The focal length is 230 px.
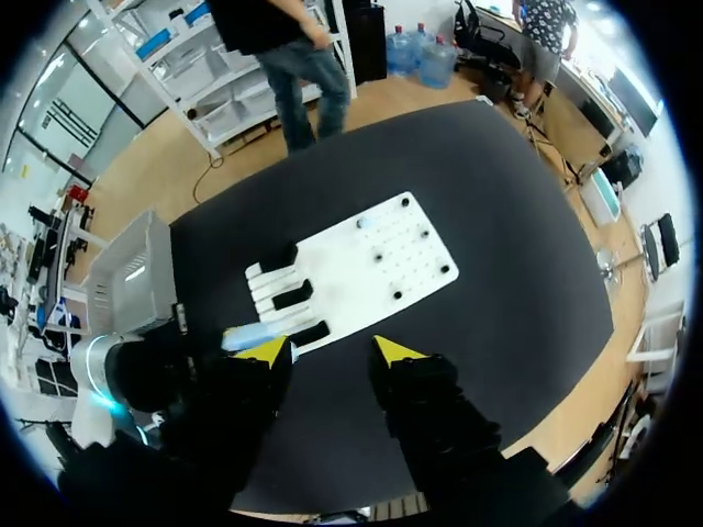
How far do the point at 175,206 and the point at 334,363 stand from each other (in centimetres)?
178.8

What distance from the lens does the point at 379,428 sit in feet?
0.880

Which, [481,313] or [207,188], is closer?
[481,313]

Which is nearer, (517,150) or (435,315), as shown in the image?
(435,315)

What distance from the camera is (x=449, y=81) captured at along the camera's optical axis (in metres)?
1.316

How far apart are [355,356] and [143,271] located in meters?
0.515

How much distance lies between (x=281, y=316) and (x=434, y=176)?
0.345m

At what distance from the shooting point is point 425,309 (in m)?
0.310

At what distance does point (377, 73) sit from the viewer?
55.43 inches

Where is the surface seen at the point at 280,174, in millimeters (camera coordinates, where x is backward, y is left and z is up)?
(-417, 110, 158)

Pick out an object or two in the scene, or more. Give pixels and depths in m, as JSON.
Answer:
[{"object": "case", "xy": [246, 336], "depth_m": 0.157}, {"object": "board", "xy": [361, 257], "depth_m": 0.340}]

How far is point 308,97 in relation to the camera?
134.4 cm

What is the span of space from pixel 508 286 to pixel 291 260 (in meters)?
0.341

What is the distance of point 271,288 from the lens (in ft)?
1.135

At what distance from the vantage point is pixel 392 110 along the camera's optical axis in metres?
1.383

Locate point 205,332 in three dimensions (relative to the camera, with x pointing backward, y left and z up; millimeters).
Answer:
(-348, 233, -134)

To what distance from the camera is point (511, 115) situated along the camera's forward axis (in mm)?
1246

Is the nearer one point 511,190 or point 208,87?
point 511,190
